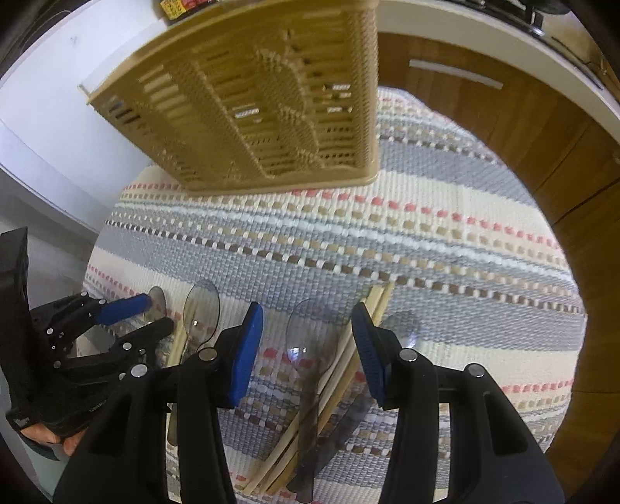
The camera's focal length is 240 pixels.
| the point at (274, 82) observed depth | 3.7 inches |
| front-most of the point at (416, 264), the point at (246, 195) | the point at (416, 264) |
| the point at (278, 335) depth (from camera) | 6.3 inches |
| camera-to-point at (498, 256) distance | 5.6 inches |
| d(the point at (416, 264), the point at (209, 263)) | 6.4 inches |
